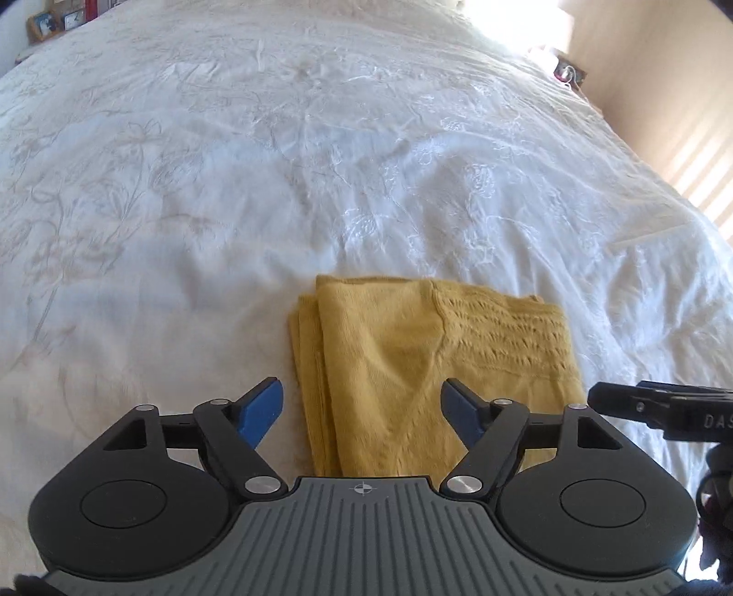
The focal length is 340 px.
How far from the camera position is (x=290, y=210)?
266 millimetres

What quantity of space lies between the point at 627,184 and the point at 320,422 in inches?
29.25

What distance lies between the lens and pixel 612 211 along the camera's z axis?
0.436m

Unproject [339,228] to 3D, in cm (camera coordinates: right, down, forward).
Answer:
(-2.0, -6.3, 26.9)

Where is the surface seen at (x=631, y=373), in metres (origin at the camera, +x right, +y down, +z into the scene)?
(0.276, 0.070, 0.267)

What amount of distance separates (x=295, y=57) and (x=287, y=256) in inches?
17.74

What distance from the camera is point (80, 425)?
0.139 metres

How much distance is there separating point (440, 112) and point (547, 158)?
0.198 metres

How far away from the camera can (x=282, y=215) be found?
0.261 meters

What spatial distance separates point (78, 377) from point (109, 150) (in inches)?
9.17

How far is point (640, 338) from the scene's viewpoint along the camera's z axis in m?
0.308

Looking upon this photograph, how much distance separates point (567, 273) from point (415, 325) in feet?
0.720

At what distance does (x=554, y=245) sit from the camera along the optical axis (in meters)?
0.340

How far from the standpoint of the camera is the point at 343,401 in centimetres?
16.8

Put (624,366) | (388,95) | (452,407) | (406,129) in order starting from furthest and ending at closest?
(388,95), (406,129), (624,366), (452,407)

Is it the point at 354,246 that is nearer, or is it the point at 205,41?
the point at 354,246

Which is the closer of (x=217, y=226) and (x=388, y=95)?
(x=217, y=226)

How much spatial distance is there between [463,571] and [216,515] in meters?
0.043

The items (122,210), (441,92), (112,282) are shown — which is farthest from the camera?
(441,92)

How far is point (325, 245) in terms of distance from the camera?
0.841 feet

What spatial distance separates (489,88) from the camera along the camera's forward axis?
61.5 centimetres

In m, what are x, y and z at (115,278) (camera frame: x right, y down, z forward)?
(-0.174, -0.020, 0.193)

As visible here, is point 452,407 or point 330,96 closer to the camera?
point 452,407
